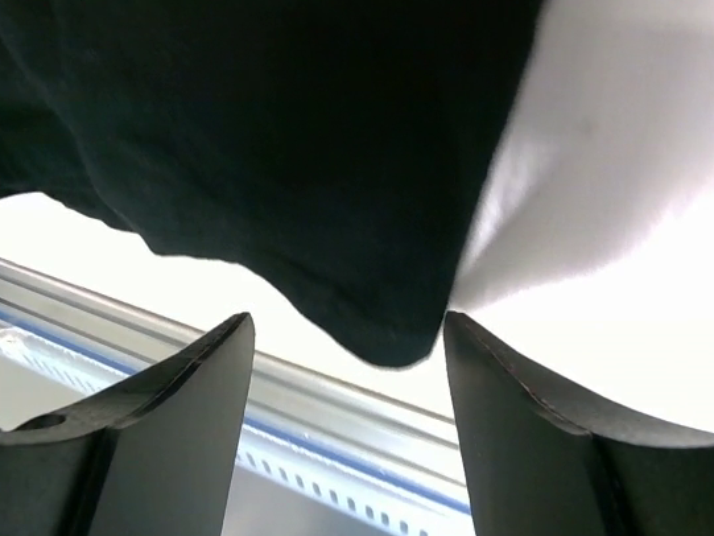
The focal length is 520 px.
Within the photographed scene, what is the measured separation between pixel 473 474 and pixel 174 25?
0.393 feet

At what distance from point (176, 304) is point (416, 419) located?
0.382 ft

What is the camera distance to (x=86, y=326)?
0.29 m

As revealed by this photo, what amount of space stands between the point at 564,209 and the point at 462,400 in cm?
5.2

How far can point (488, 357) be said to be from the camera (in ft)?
0.36

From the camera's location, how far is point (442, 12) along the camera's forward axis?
95 mm

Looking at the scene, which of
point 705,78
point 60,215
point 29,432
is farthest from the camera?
point 60,215

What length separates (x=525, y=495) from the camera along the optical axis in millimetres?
81

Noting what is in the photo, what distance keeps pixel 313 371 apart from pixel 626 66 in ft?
0.53

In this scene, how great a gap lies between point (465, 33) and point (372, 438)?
180 millimetres

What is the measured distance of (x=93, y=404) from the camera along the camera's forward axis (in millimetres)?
84

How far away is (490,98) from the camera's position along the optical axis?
0.11 m

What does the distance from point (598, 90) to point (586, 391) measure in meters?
0.06

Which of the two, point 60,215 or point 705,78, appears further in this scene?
point 60,215

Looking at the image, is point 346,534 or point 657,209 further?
point 346,534

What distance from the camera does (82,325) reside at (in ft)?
0.96

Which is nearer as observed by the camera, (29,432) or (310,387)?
(29,432)

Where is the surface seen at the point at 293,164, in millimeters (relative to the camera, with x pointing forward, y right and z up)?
(125, -15, 25)

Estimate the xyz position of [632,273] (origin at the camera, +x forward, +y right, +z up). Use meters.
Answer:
(0.123, 0.066, -0.001)

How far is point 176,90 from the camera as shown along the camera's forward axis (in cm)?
12.0

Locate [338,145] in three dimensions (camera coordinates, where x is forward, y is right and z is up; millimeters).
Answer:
(119, -4, 28)

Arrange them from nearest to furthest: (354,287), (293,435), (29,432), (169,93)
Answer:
(29,432) → (169,93) → (354,287) → (293,435)

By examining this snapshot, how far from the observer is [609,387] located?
151 millimetres
